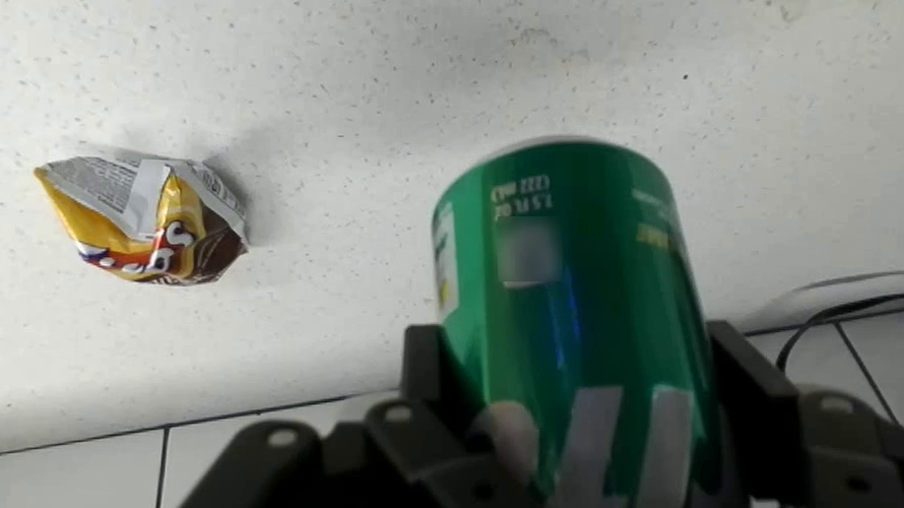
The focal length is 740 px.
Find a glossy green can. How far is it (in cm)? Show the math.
Position in the image: (578, 242)
Endpoints: (458, 368), (700, 309)
Span in pixels = sqrt((700 - 458)^2 + (368 - 309)^2) = 249 px
True span: about 4.8 cm
Depth = focal length * true span / span in pixels = 740 * 4.8 / 249 = 14.3 cm
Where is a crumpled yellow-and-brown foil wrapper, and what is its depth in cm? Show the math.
Position in the image: (153, 221)
Endpoints: (55, 208), (248, 228)
Span in pixels = sqrt((248 - 55)^2 + (228 - 208)^2) = 194 px
True span: about 10.6 cm
Depth = focal length * true span / span in pixels = 740 * 10.6 / 194 = 40.4 cm
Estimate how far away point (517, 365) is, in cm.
13.1
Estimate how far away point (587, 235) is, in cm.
14.0
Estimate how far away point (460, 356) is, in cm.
14.3
